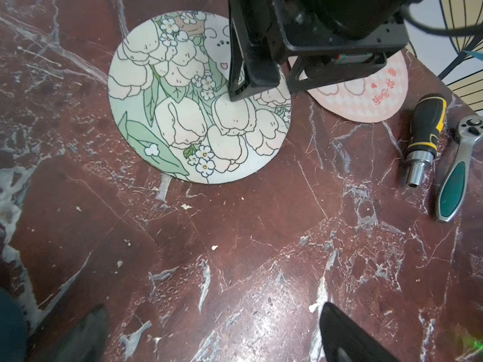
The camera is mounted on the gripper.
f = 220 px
hand-frame displacement to the screwdriver @ 425,132 = 23.6 cm right, 3.4 cm up, 17.8 cm forward
the pink bunny coaster @ 372,93 approach-axis distance ahead of gripper = 22.2 cm
left-right and up-down from the gripper axis to the green floral coaster @ 195,99 = 1.7 cm left, 6.8 cm up
the pink bunny coaster @ 372,93 left/right of gripper = right
Camera frame vertical offset sign from the gripper axis for the pink bunny coaster @ 372,93 = up
fingertip approach offset of the ratchet wrench @ 458,166 = 16.9 cm
end effector approach distance the green floral coaster @ 195,99 = 16.1 cm
